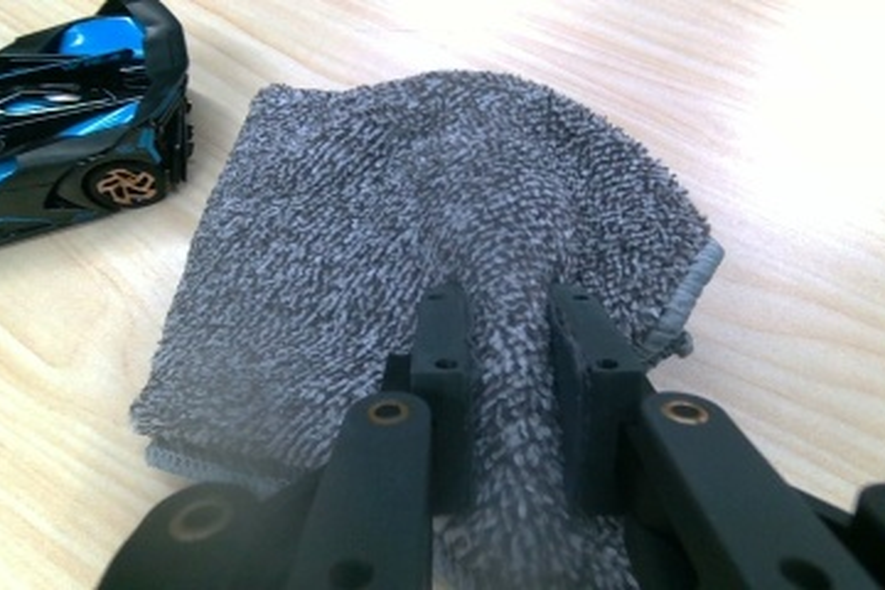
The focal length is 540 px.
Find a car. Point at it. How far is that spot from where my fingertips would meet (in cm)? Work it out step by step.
Where the fingertips would meet: at (499, 325), depth ≈ 11.2 cm
Car: at (65, 129), depth ≈ 16.0 cm
Ahead = object depth - fingertip depth = 16.0 - 11.2 = 4.8 cm
Right of the fingertips ≈ -12.7 cm
Down from the fingertips ≈ -5.6 cm
Straight-line distance = sqrt(ahead^2 + right^2 + down^2) = sqrt(4.8^2 + (-12.7)^2 + (-5.6)^2) = 14.7 cm
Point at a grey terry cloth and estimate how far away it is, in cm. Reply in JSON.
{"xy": [416, 183], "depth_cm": 12.1}
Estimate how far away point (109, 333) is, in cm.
16.1
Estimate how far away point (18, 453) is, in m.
0.15
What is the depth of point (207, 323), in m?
0.11
